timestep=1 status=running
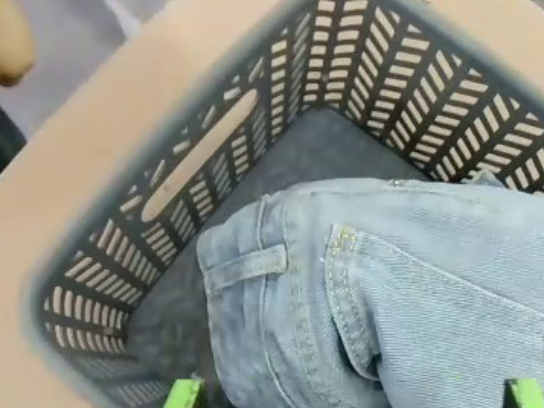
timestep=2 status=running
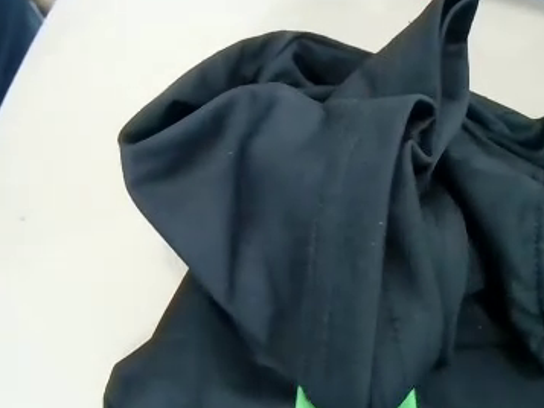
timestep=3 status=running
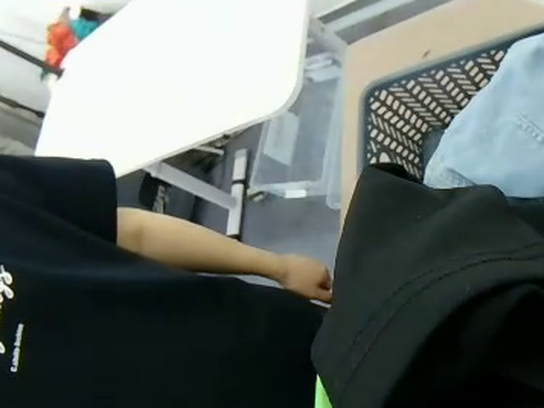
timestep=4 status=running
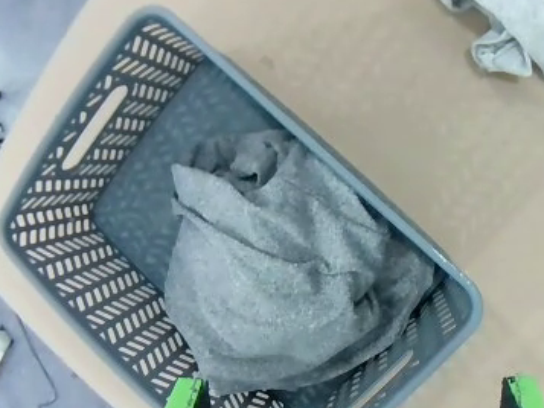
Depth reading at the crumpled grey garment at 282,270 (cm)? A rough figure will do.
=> About 39 centimetres from the camera.
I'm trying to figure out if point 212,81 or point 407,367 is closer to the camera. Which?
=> The nearer one is point 407,367.
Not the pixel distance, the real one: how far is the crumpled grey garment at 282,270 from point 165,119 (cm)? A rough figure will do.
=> Straight line: 19 centimetres.
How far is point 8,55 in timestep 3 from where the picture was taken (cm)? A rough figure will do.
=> Estimated at 255 centimetres.
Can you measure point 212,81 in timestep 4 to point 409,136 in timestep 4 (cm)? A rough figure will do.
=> Best guess: 17 centimetres.
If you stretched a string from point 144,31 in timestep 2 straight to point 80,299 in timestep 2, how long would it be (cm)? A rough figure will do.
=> Roughly 16 centimetres.
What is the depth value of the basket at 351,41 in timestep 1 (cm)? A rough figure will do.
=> About 29 centimetres from the camera.
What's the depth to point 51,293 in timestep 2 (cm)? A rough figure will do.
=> Close to 26 centimetres.
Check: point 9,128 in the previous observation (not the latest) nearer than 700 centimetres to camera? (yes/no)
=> yes
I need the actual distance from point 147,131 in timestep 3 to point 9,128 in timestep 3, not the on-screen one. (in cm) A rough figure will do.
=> About 202 centimetres apart.
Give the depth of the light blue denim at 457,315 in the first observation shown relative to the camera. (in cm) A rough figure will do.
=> Depth: 20 centimetres.
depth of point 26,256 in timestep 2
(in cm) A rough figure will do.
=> Maybe 27 centimetres.
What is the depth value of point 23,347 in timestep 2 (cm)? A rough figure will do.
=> Approximately 26 centimetres.
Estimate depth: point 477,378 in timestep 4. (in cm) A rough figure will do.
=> That's 44 centimetres.
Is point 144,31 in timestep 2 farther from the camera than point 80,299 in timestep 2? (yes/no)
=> yes
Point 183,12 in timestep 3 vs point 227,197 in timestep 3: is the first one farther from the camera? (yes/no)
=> no
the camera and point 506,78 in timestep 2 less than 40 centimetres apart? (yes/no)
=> yes
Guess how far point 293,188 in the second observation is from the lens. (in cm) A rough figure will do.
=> 13 centimetres from the camera.
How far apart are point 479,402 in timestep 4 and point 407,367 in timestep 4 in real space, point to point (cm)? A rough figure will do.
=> About 14 centimetres, straight-line.
